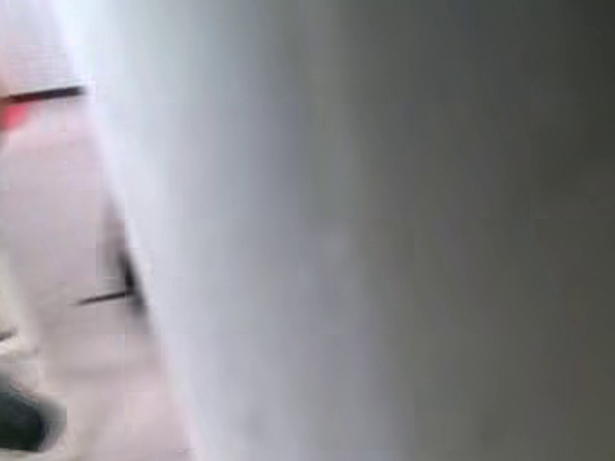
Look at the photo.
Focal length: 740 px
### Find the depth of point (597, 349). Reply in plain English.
In camera coordinates, point (597, 349) has a depth of 0.042 m.

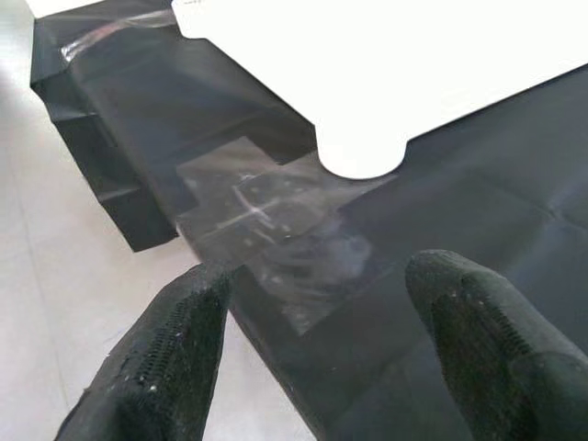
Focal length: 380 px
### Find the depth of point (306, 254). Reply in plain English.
In camera coordinates, point (306, 254) has a depth of 0.215 m.

